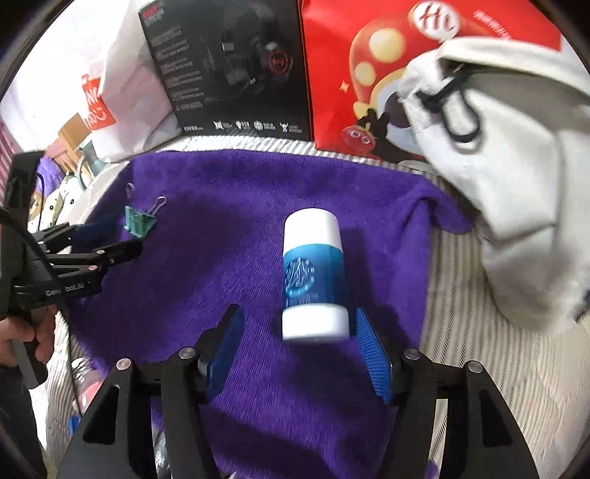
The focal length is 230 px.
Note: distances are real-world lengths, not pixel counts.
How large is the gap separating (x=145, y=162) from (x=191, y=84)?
0.374ft

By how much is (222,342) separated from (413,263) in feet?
0.361

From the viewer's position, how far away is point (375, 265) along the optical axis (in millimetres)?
148

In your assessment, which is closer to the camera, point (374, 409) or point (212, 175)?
point (374, 409)

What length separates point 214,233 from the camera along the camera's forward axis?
17.8 centimetres

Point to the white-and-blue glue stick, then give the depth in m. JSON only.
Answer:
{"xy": [313, 280], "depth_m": 0.113}

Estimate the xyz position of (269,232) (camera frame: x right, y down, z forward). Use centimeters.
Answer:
(-2.3, -1.4, 17.2)

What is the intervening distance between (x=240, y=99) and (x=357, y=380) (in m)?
0.286

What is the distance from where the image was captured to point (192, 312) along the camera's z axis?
14.6 cm

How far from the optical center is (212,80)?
0.638 feet

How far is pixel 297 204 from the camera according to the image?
0.180 m

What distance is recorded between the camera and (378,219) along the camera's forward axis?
0.159m

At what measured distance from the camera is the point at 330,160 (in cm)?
16.0

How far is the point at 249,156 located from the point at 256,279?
10.4 centimetres

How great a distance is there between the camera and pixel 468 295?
13.3cm

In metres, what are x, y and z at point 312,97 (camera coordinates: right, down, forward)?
(0.012, -0.147, 0.182)

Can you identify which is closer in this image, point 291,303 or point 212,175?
point 291,303

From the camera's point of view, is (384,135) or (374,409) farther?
(384,135)
